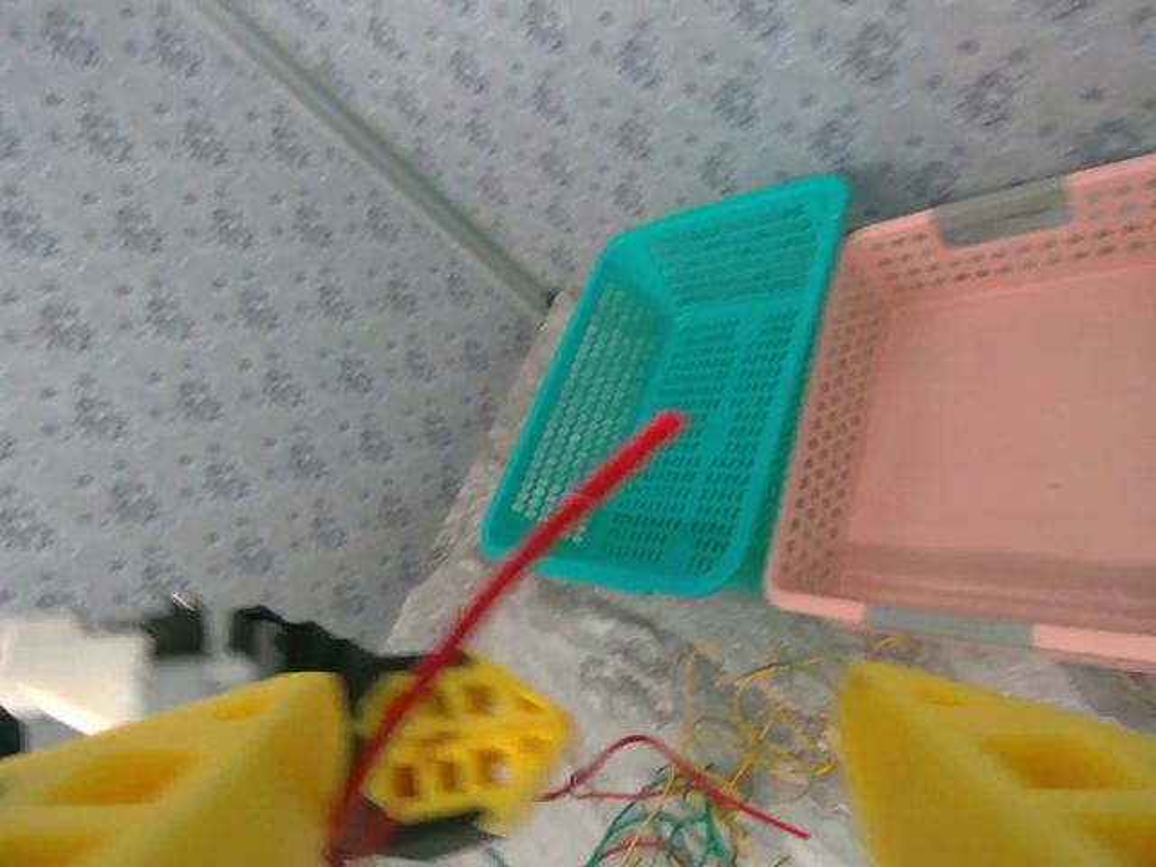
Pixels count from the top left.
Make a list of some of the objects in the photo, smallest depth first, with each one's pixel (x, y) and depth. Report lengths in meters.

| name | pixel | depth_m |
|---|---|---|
| yellow wire | [792, 746] | 0.452 |
| pink plastic basket | [974, 457] | 0.466 |
| teal plastic basket | [708, 313] | 0.713 |

